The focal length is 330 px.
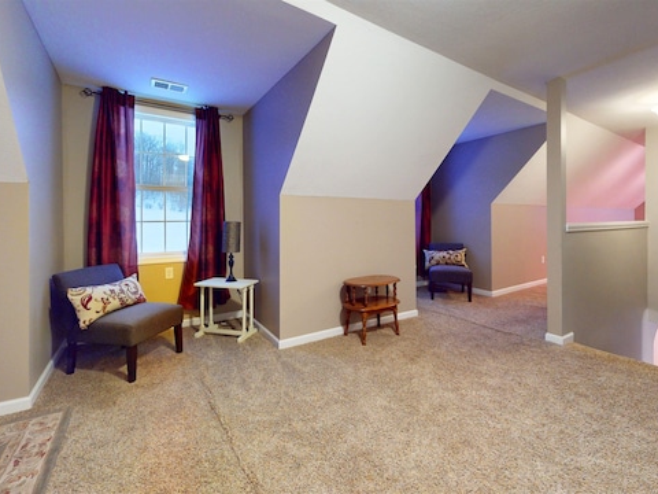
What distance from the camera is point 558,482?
134 cm

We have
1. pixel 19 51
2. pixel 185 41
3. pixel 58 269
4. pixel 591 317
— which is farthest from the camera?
pixel 591 317

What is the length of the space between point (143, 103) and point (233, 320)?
7.64 ft

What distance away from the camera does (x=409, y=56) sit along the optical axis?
251cm

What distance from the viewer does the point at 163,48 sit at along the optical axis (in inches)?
91.9

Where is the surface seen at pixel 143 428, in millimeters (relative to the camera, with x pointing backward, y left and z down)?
(-1747, 972, 953)

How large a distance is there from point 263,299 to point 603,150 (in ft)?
17.2

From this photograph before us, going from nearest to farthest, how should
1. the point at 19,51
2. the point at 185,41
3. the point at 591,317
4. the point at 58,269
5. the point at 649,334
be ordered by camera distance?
the point at 19,51, the point at 185,41, the point at 58,269, the point at 591,317, the point at 649,334

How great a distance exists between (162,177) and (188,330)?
1.59 meters

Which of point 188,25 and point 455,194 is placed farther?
point 455,194

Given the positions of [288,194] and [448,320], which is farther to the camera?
[448,320]

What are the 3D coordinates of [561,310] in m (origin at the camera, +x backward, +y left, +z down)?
(-2.88, -2.05, 0.56)

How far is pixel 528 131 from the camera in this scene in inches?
170

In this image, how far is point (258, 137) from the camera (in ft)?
10.8

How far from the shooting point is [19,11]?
6.00 ft

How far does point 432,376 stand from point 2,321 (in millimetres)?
2648

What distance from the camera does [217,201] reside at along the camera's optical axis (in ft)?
11.3

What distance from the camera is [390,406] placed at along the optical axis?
193cm

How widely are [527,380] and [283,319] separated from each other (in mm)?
1888

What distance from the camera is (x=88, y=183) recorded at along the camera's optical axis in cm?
300

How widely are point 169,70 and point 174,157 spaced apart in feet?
3.43

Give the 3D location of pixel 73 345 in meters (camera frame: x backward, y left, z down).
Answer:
(-2.37, 1.81, 0.70)

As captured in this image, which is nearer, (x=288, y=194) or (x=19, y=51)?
(x=19, y=51)
